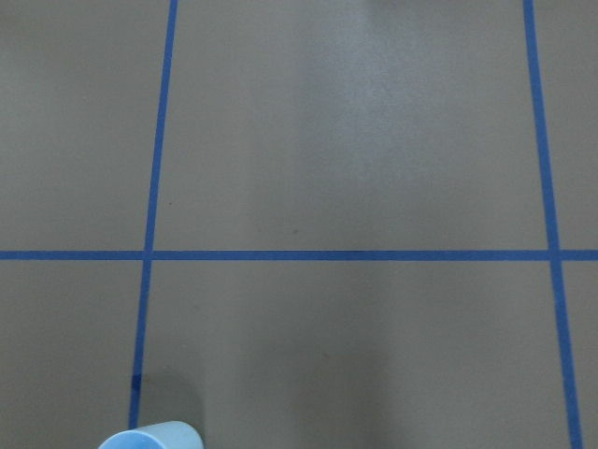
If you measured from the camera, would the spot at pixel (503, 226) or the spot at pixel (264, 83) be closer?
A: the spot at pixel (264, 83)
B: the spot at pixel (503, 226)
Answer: B
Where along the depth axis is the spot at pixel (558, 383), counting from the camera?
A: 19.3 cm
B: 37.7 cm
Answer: B
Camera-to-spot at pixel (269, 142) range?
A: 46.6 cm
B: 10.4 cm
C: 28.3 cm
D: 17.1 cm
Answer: A
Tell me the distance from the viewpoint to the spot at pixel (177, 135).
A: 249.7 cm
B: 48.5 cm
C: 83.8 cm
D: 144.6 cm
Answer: B
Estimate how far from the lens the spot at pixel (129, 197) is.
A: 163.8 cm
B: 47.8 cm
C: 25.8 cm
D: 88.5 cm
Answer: B
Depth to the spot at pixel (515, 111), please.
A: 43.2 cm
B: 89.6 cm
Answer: A
